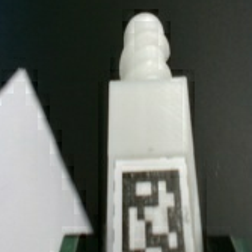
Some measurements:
Question: In this picture, how far from the camera is the white table leg at 153,142 in cm? Tell me briefly.
Answer: About 7.9 cm from the camera.

Question: At what distance from the camera does point 237,218 appear in cm? Tell me briefly.
Answer: Its depth is about 10.8 cm.

Question: I'd like the distance from the camera to point 246,147. I need it in cm. Tell me briefly.
Answer: That's 11.7 cm.

Question: point 31,240 or point 168,135 nearer to camera
Tell me briefly.
Answer: Looks like point 168,135.

